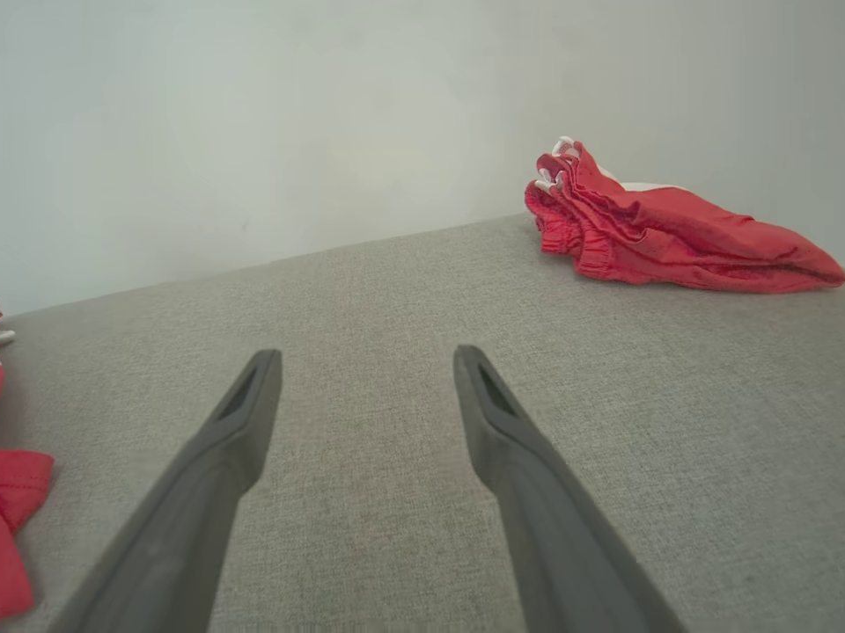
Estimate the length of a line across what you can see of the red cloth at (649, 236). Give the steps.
Physical span: about 18.8 cm
Edge pixels: (528, 186), (781, 292)
Apparent span = sqrt((781 - 528)^2 + (292 - 186)^2) = 274 px
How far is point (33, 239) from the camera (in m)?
0.538
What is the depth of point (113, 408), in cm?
24.9
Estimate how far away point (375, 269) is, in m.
0.355
